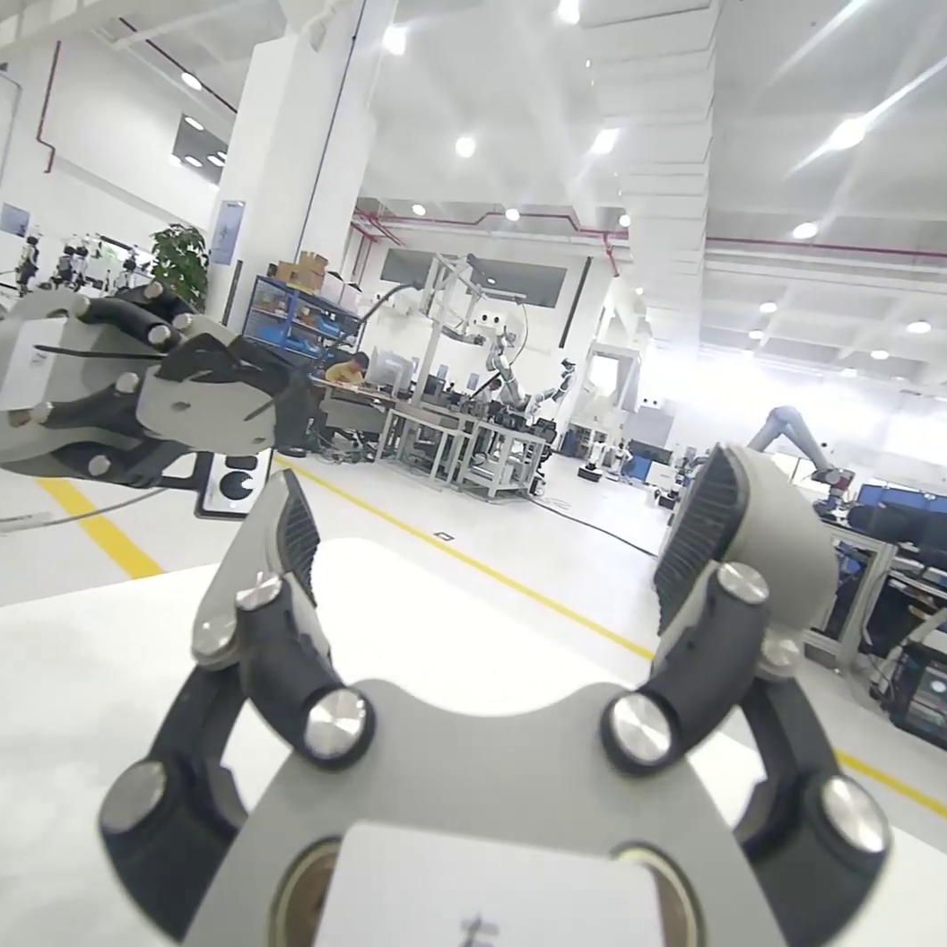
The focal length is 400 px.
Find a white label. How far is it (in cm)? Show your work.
Location: (403, 886)
Edges: (331, 884), (654, 884)
Apparent span = 654 − 331 = 323 px
Actual span ≈ 3.5 cm
Depth = focal length × actual span ÷ apparent span = 400 × 3.5 ÷ 323 = 4.3 cm
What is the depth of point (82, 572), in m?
1.435
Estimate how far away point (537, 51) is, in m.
3.848
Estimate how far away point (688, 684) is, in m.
0.061
